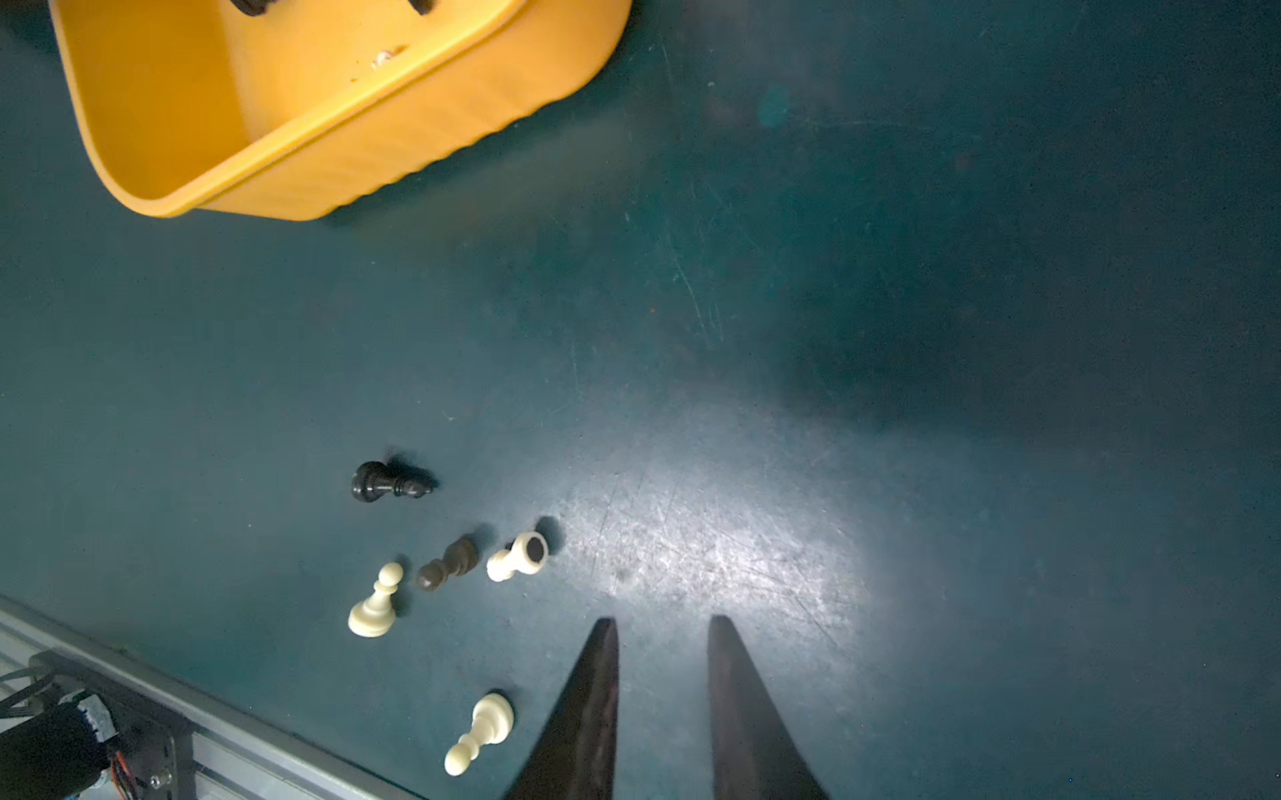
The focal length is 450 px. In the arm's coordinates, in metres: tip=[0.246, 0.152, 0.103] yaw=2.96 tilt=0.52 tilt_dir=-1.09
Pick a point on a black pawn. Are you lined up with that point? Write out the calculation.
Black pawn: pixel (460, 559)
Going straight down, the gripper lands at: (729, 508)
Offset right in the picture ≈ -0.131 m
Offset up in the picture ≈ -0.035 m
Picture right, in the arm's axes = (cos(yaw), sin(yaw)) = (cos(2.96), sin(2.96)) = (-0.984, 0.181)
Picture up, in the arm's axes = (-sin(yaw), cos(yaw)) = (-0.181, -0.984)
Move = offset right × picture right + offset up × picture up = -0.131 × (-0.984, 0.181) + (-0.035) × (-0.181, -0.984) = (0.135, 0.011) m
Goal = tip + move = (0.246, 0.152) + (0.135, 0.011) = (0.381, 0.163) m
Distance to move = √(0.135² + 0.011²) = 0.135 m
Lined up (within 0.02 m)? 0.135 ≥ 0.02, so no
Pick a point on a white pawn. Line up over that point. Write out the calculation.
White pawn: pixel (371, 618)
Going straight down, the gripper lands at: (729, 508)
Offset right in the picture ≈ -0.185 m
Offset up in the picture ≈ -0.071 m
Picture right, in the arm's axes = (cos(yaw), sin(yaw)) = (cos(2.96), sin(2.96)) = (-0.984, 0.181)
Picture up, in the arm's axes = (-sin(yaw), cos(yaw)) = (-0.181, -0.984)
Move = offset right × picture right + offset up × picture up = -0.185 × (-0.984, 0.181) + (-0.071) × (-0.181, -0.984) = (0.195, 0.036) m
Goal = tip + move = (0.246, 0.152) + (0.195, 0.036) = (0.441, 0.188) m
Distance to move = √(0.195² + 0.036²) = 0.198 m
Lined up before moving (within 0.02 m)? 0.198 ≥ 0.02, so no
